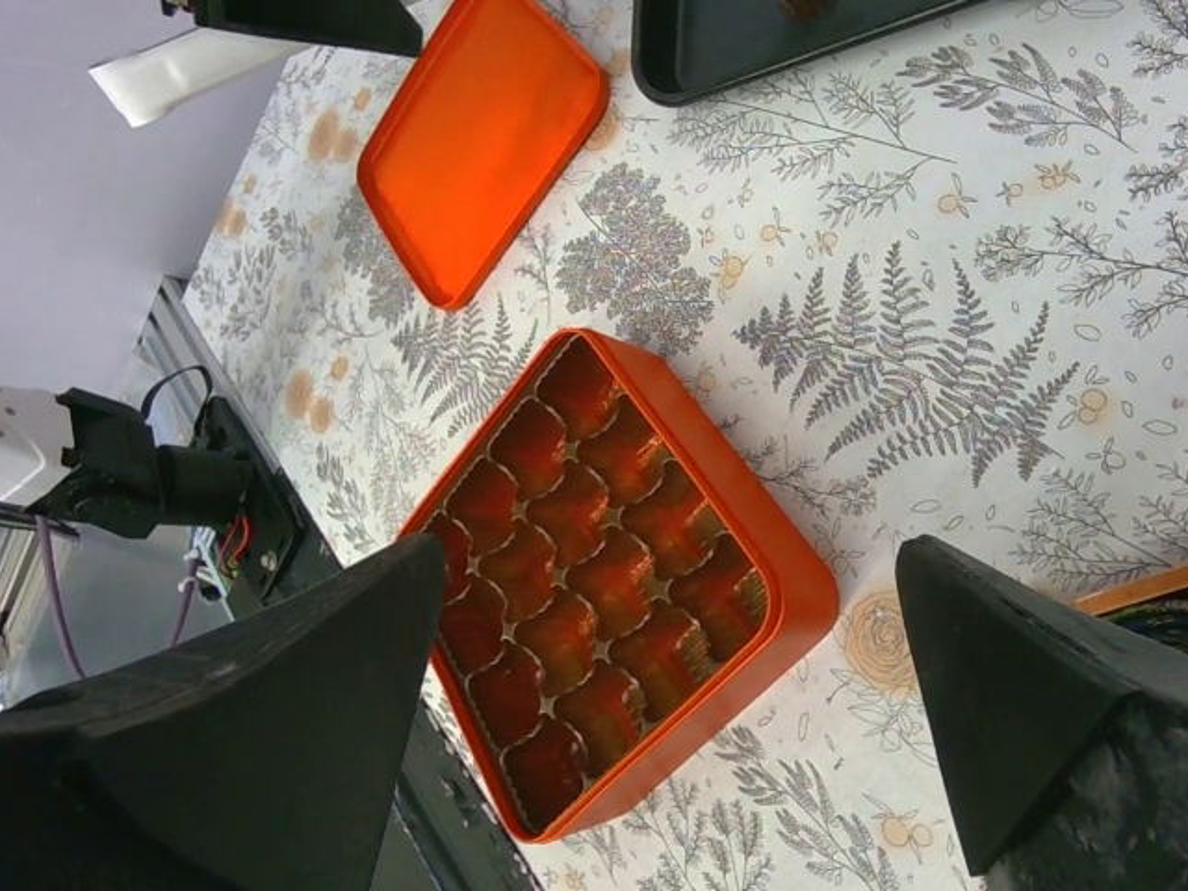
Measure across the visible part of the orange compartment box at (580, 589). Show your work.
Real span: about 19.2 cm
Endpoints: (460, 453), (710, 736)
Span in the image = sqrt((710 - 460)^2 + (736 - 453)^2) = 378 px
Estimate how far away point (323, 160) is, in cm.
66.5
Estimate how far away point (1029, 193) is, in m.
0.331
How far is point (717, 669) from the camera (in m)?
0.337
